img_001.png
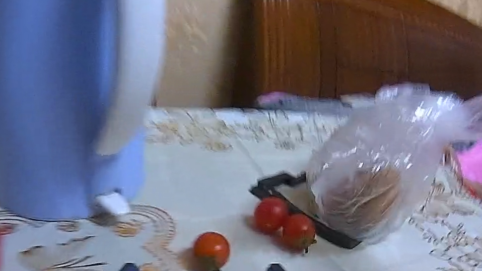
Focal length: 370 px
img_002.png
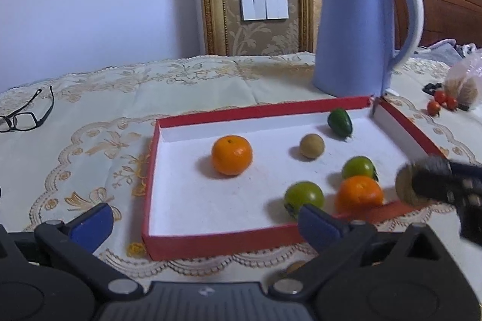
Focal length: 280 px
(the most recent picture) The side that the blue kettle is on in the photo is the right.
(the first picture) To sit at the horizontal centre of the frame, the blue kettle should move right.
